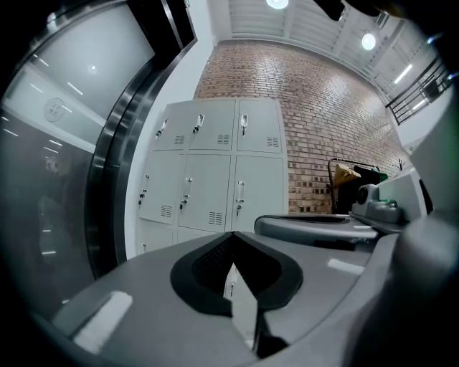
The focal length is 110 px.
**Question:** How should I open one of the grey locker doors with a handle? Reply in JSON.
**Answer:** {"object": "locker door", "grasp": "the handle", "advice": "Check that it is unlocked, grip the handle and pull gently, leaving room for the door to swing open."}

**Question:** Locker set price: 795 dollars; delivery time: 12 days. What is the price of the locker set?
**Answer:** The locker set costs 795 dollars.

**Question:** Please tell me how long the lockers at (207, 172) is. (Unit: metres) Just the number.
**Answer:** 0.410

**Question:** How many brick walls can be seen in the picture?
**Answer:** One brick wall

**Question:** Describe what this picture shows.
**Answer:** A wide-angle view over a grey device with a dark notched part shows pale grey metal lockers against a brick wall, with a glossy panel on the left and a white ceiling with lights above.

